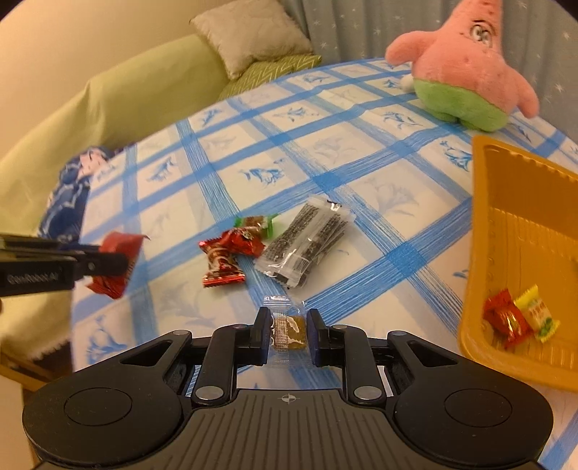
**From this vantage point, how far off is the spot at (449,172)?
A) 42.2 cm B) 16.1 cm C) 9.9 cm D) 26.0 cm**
D

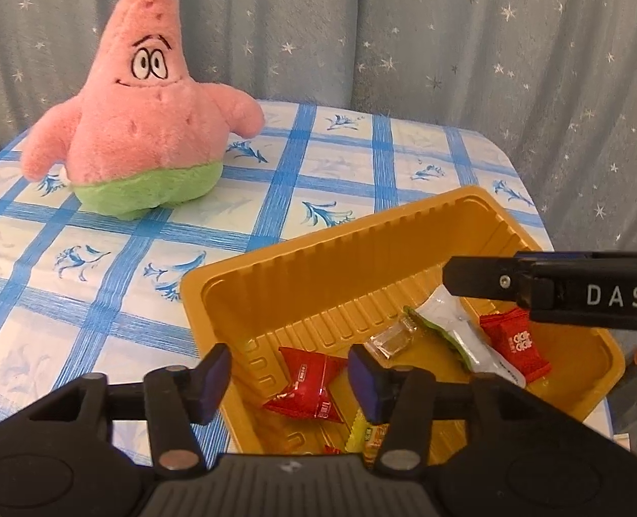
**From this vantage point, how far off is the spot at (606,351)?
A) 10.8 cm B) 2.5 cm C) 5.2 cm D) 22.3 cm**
D

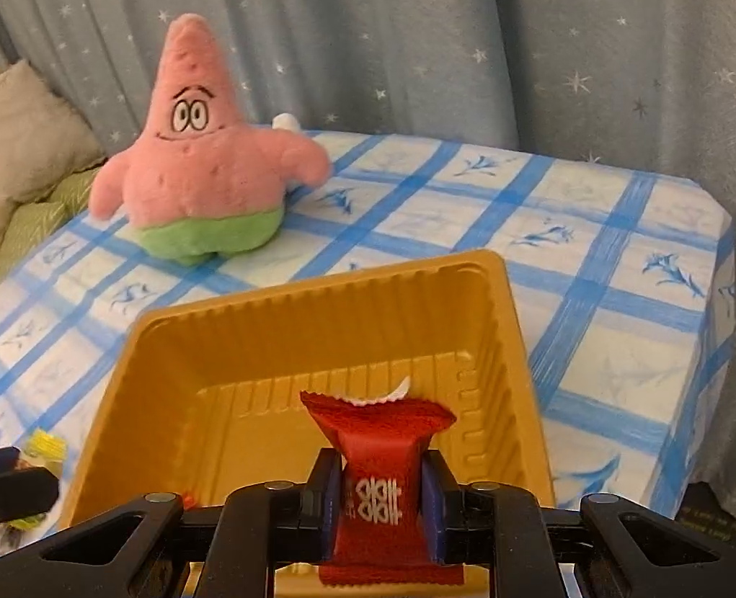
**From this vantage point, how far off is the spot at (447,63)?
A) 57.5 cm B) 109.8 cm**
A

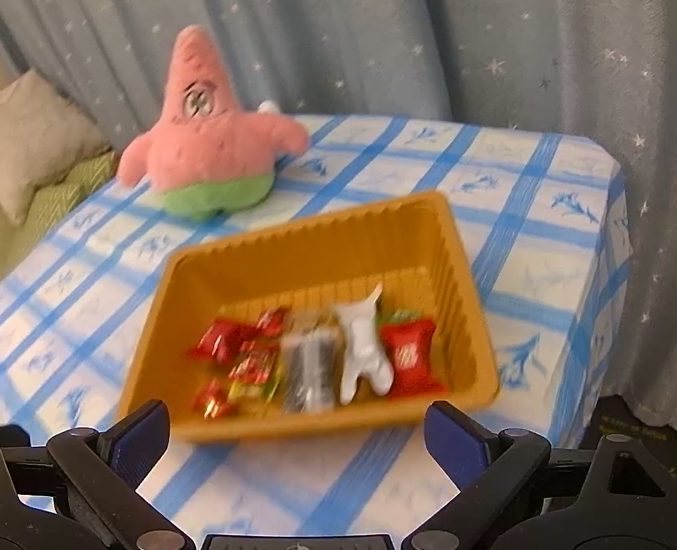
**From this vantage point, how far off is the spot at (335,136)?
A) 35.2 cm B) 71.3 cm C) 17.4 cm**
B

